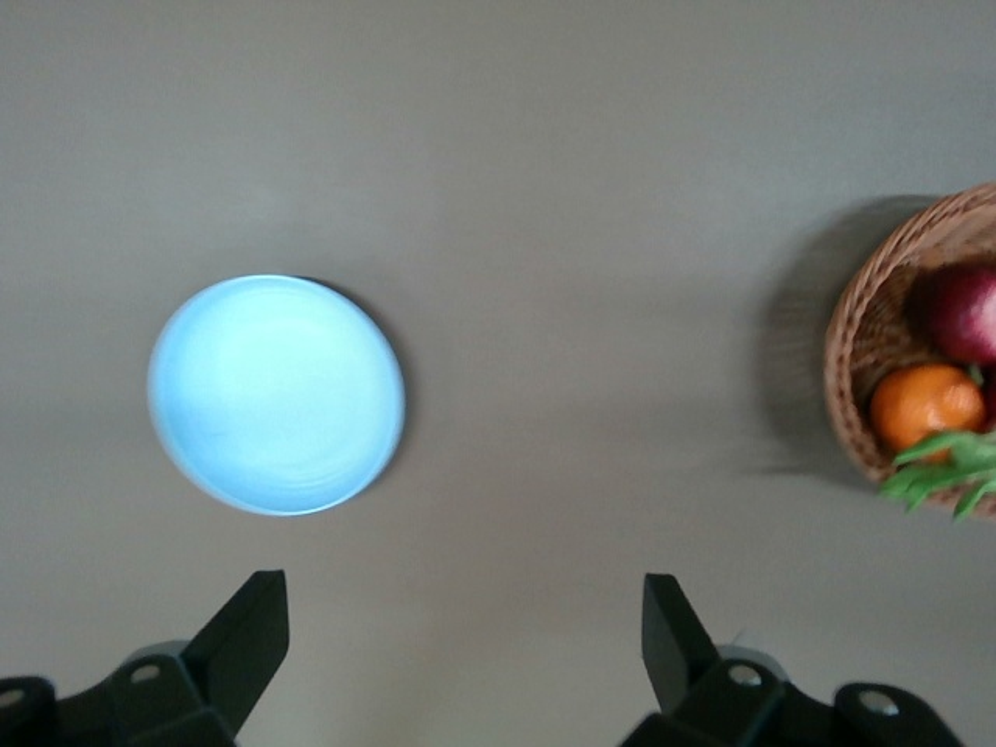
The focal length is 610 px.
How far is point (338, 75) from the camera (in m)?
0.455
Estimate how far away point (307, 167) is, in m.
0.468
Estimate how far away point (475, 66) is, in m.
0.454
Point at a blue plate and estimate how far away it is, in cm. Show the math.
Position in the image: (277, 388)
Opposite edges: (148, 395), (403, 395)
Apparent size = 403 - 148 = 255 px
Physical size ≈ 20.1 cm
Depth = focal length × physical size / apparent size = 610 × 20.1 / 255 = 48.1 cm
